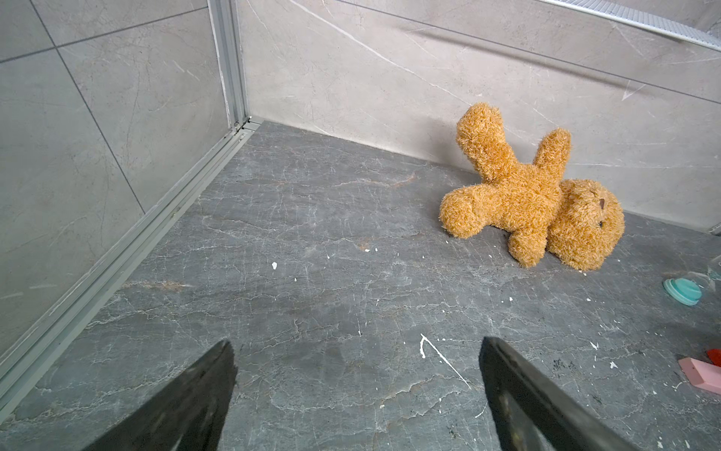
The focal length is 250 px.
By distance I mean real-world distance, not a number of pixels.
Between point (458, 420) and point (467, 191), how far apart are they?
0.262 m

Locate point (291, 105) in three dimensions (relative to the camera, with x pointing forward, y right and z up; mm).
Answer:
(561, -152, 231)

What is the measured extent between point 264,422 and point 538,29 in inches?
24.84

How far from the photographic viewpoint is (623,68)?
43.4 cm

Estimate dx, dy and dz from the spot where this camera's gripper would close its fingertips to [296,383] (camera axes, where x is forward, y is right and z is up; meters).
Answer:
(0.148, -0.062, -0.101)

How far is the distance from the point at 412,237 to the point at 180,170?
1.378 ft

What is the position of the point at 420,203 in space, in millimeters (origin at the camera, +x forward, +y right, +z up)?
(456, 109, 20)

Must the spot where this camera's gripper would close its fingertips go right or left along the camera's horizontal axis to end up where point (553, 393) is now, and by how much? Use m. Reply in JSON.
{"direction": "right", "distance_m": 0.051}

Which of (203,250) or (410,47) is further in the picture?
(410,47)

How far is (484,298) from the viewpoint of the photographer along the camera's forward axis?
1.128 ft

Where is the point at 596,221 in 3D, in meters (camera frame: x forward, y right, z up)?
(0.368, 0.346, -0.008)

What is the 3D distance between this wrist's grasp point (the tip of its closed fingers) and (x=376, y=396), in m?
0.192

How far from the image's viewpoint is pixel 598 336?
33.6 cm

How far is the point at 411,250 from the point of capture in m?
0.380

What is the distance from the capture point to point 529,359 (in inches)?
11.74

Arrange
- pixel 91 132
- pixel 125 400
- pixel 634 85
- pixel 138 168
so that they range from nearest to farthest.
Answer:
pixel 125 400
pixel 91 132
pixel 138 168
pixel 634 85

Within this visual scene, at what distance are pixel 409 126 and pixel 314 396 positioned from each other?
0.488 m

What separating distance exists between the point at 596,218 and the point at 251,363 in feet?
1.593

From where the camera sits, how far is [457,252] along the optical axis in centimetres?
39.3

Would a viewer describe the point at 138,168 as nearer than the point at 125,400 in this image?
No

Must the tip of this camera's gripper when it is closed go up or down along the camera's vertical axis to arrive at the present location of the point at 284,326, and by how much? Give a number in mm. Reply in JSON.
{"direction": "down", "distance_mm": 64}

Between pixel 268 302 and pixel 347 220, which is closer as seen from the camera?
pixel 268 302

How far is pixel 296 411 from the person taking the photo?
0.753 feet

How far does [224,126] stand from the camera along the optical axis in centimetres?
55.3

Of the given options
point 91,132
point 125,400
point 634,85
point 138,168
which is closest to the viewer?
point 125,400

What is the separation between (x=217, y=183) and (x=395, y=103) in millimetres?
369

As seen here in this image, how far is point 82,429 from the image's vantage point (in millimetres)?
199
